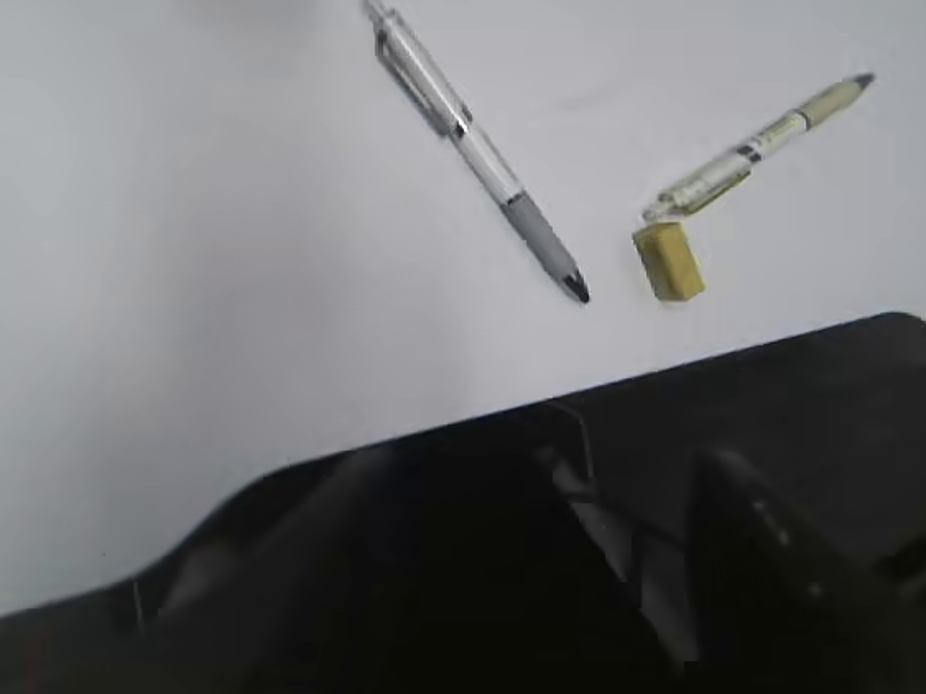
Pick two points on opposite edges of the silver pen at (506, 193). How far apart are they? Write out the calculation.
Physical size ~ 14.2 cm
Endpoints: (364, 3), (588, 302)
Apparent size = sqrt((588 - 364)**2 + (302 - 3)**2) = 374 px
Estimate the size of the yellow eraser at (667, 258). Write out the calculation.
Physical size ~ 3.4 cm
Endpoints: (654, 223), (684, 300)
Apparent size = sqrt((684 - 654)**2 + (300 - 223)**2) = 83 px
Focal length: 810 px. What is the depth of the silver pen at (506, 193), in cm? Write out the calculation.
Distance from the camera = focal length * physical size / apparent size = 810 * 14.2 / 374 = 30.8 cm
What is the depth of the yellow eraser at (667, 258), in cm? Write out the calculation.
Distance from the camera = focal length * physical size / apparent size = 810 * 3.4 / 83 = 33.2 cm
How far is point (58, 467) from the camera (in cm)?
25.6
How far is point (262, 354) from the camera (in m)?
0.282
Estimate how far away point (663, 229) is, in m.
0.331
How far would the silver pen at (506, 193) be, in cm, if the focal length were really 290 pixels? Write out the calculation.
Distance from the camera = focal length * physical size / apparent size = 290 * 14.2 / 374 = 11.0 cm
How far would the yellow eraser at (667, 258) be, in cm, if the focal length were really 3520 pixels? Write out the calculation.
Distance from the camera = focal length * physical size / apparent size = 3520 * 3.4 / 83 = 144.2 cm
